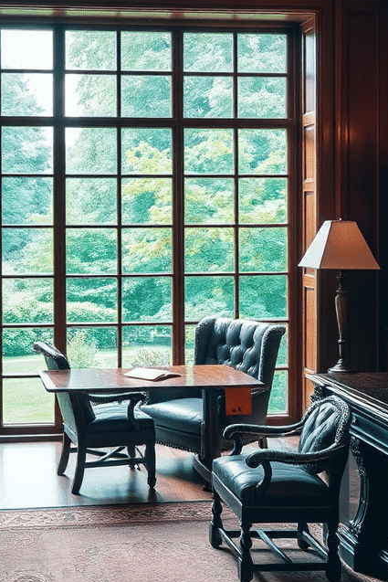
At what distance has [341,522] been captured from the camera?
457 cm

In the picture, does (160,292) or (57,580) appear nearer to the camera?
(57,580)

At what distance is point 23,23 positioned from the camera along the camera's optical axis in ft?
20.8

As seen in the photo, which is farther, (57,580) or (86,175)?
(86,175)

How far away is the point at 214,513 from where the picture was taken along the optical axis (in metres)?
4.52

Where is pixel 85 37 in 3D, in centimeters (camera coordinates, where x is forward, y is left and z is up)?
(652, 83, 196)

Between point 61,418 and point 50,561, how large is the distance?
2.19 metres

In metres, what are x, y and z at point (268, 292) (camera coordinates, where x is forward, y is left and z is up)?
(6.97, -0.58, 0.00)

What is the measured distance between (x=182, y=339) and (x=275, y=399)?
0.88m

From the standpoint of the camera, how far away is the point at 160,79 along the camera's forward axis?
264 inches

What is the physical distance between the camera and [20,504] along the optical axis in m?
5.11

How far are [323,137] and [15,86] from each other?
7.69 feet

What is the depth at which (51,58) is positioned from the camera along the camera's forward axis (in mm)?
6489

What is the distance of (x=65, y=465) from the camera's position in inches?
224

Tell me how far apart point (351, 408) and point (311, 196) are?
2.70 metres

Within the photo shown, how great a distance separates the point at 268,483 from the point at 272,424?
290 cm

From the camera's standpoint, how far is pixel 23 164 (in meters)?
6.52

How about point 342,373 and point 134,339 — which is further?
point 134,339

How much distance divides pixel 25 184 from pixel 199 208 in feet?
4.48

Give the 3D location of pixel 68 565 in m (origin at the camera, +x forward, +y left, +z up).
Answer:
(4.27, 0.61, -1.30)

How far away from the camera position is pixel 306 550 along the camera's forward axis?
4488mm
